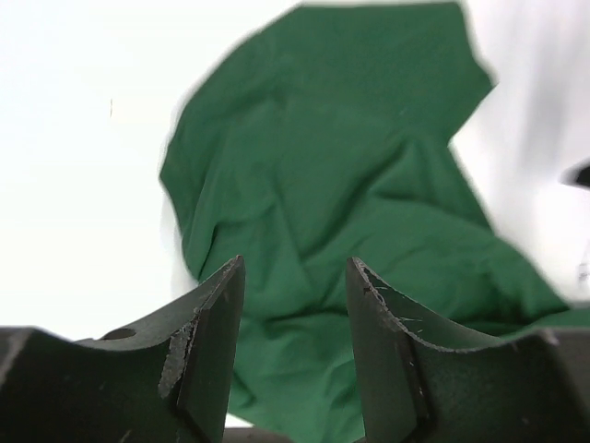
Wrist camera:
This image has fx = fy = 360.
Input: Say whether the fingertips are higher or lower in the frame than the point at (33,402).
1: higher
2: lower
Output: 1: higher
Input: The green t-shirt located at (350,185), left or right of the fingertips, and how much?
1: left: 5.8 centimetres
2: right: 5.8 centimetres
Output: 2: right: 5.8 centimetres
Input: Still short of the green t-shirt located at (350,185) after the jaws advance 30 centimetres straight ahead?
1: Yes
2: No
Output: 2: No
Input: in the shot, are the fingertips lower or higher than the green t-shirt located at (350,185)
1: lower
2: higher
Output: 1: lower
